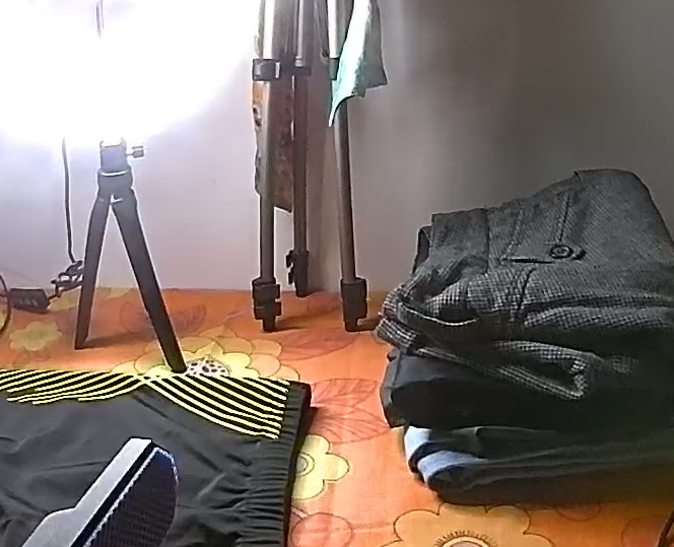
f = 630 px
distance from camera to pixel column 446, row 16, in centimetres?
That's 57.7 cm.
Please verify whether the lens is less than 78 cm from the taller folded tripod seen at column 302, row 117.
yes
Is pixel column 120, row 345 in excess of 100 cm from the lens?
no
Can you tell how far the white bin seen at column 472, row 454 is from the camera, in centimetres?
This image doesn't seem to have a white bin in it.
